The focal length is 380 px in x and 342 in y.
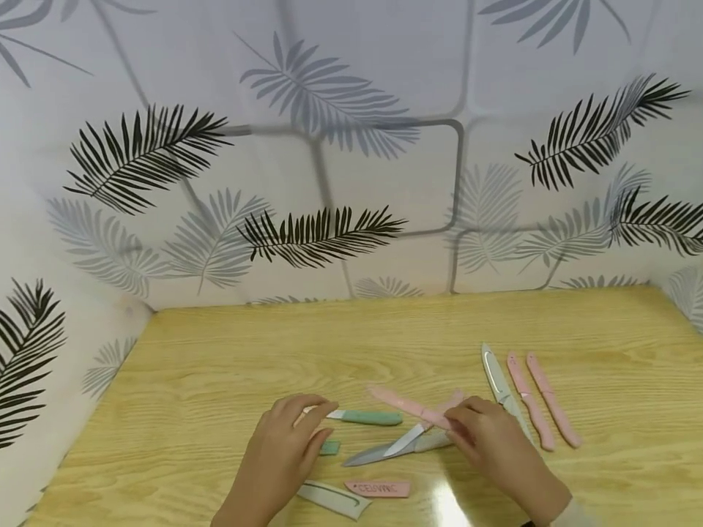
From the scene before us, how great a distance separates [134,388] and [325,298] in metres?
0.35

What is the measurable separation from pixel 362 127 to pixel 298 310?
423 mm

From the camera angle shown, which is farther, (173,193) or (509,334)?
(509,334)

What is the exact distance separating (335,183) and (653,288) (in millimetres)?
658

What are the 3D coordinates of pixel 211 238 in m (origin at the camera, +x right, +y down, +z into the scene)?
(-0.222, -0.044, 0.634)

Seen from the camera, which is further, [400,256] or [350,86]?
[400,256]

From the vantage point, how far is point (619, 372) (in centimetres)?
55.6

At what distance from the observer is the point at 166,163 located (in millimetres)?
542

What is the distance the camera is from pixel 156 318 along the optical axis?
786 mm

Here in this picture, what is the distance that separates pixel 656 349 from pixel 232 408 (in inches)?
27.11

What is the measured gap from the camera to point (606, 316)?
0.65 m

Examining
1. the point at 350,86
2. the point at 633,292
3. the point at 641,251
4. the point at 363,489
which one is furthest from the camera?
the point at 633,292

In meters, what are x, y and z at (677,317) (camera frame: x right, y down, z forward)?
(0.593, 0.109, 0.627)

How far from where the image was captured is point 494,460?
14.64 inches

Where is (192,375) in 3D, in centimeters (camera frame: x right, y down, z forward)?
(-25.8, 20.3, 65.4)

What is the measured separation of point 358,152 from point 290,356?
0.39 m

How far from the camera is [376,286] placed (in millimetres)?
720

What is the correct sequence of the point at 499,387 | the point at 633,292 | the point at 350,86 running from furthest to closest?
the point at 633,292, the point at 499,387, the point at 350,86

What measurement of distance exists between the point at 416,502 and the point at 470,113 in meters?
0.54

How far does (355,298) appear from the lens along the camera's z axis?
0.76 meters

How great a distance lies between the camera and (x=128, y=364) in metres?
0.70

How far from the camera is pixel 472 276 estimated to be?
0.68 meters

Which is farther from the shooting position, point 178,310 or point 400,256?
point 178,310
